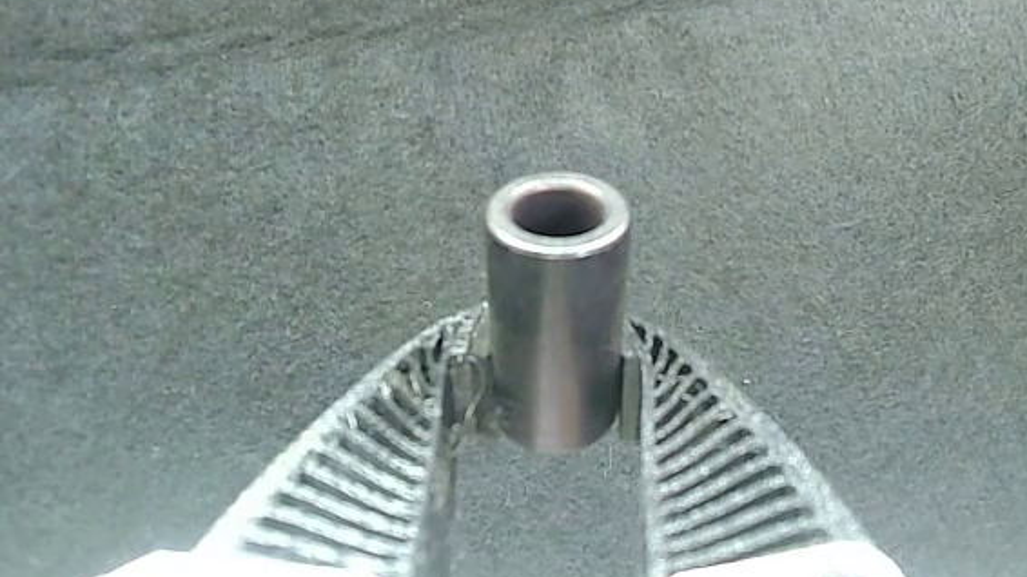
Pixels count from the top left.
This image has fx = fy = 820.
Width-wise, the short dark grey metal sleeve at (557, 227) comes in at 18 mm.
The longest measurement of the short dark grey metal sleeve at (557, 227) is around 40 mm.
The short dark grey metal sleeve at (557, 227) sits 110 mm from the camera.
